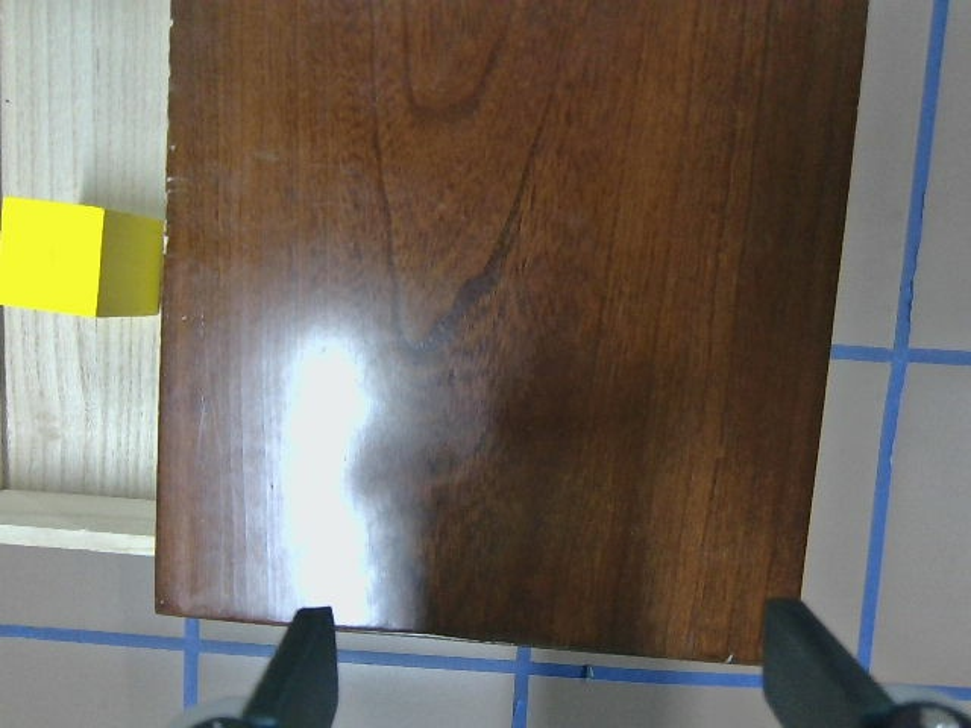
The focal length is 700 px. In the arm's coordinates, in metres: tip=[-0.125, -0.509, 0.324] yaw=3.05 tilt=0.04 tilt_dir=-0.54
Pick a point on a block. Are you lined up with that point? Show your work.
Block: pixel (72, 258)
Spot straight below the gripper: (531, 489)
Error right in the picture ≈ -0.209 m
Error up in the picture ≈ 0.094 m
Picture right, in the arm's axes = (cos(yaw), sin(yaw)) = (cos(3.05), sin(3.05)) = (-0.996, 0.091)
Picture up, in the arm's axes = (-sin(yaw), cos(yaw)) = (-0.091, -0.996)
Move = error right × picture right + error up × picture up = -0.209 × (-0.996, 0.091) + 0.094 × (-0.091, -0.996) = (0.200, -0.113) m
Target = tip + move = (-0.125, -0.509) + (0.200, -0.113) = (0.075, -0.622) m
Length of the move = √(0.200² + (-0.113)²) = 0.230 m
Lined up (within 0.02 m)? 0.230 ≥ 0.02, so no
